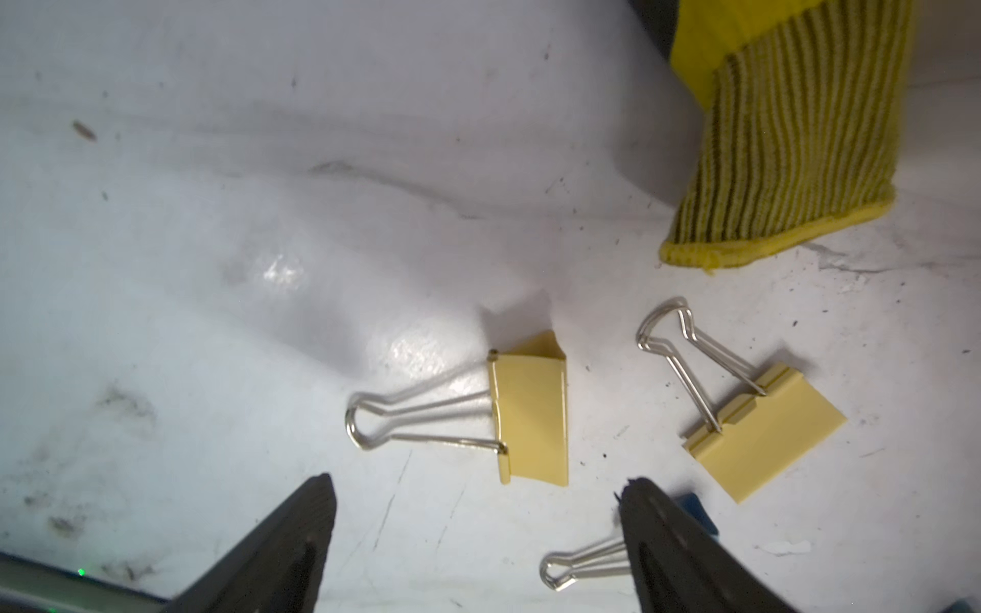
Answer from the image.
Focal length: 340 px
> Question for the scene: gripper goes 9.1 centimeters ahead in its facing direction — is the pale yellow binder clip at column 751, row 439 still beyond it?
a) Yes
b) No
b
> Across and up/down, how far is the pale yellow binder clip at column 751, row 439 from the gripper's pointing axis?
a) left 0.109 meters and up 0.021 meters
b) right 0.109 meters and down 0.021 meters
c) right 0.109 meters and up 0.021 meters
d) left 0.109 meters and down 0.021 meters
b
